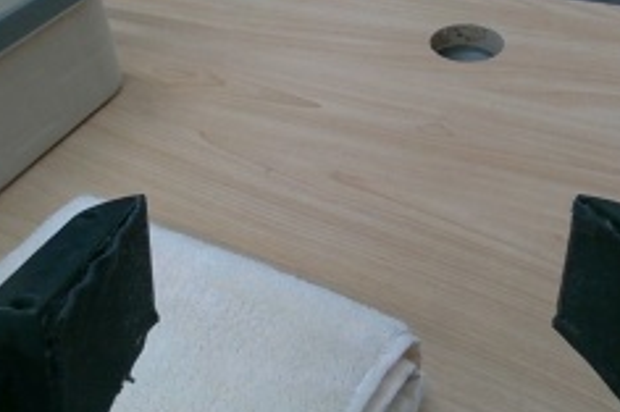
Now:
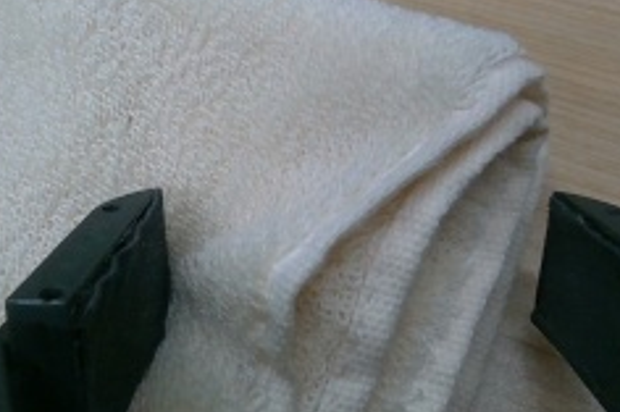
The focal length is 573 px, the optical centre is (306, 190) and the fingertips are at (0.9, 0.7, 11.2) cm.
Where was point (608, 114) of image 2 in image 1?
[463, 355]
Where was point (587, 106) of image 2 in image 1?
[452, 349]
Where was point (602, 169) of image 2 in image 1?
[459, 389]
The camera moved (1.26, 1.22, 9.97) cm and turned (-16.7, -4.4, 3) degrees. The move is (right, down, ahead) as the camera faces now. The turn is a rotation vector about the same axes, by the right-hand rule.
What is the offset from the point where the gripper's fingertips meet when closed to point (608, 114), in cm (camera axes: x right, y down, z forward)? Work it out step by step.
Match in image 1: (463, 355)
Lens distortion: small
Without the rotation = (463, 355) rotated by (16.7, 4.4, -3) degrees = (509, 176)
Disparity in x = 509 - 608 = -99 px
Pixels from centre = 509 - 306 = 203 px
Depth = (focal length × move right - pixels from centre × move ahead) / disparity = (573 × 1.26 - 203 × 9.97) / (-99) = (721.98 - 2023.91) / (-99) = -1301.93 / (-99) = 13.2 cm
Right of the camera = (x - centre x) × depth / focal length = (608 - 306) × 13.2 / 573 = 7.0 cm
Down from the camera = (y - centre y) × depth / focal length = (114 - 190) × 13.2 / 573 = -1.8 cm
From the fingertips = (right, down, depth) - fingertips = (7.0, -1.8, 13.2) - (0.9, 0.7, 11.2) = (6.1, -2.5, 2.0) cm
Between the fingers? no
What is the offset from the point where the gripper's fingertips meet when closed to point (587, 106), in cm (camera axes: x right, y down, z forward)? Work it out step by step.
Match in image 1: (452, 349)
Lens distortion: small
Without the rotation = (452, 349) rotated by (16.7, 4.4, -3) degrees = (498, 171)
Disparity in x = 498 - 587 = -89 px
Pixels from centre = 498 - 306 = 192 px
Depth = (focal length × move right - pixels from centre × move ahead) / disparity = (573 × 1.26 - 192 × 9.97) / (-89) = (721.98 - 1914.24) / (-89) = -1192.26 / (-89) = 13.4 cm
Right of the camera = (x - centre x) × depth / focal length = (587 - 306) × 13.4 / 573 = 6.6 cm
Down from the camera = (y - centre y) × depth / focal length = (106 - 190) × 13.4 / 573 = -2.0 cm
From the fingertips = (right, down, depth) - fingertips = (6.6, -2.0, 13.4) - (0.9, 0.7, 11.2) = (5.7, -2.7, 2.2) cm
Between the fingers? no
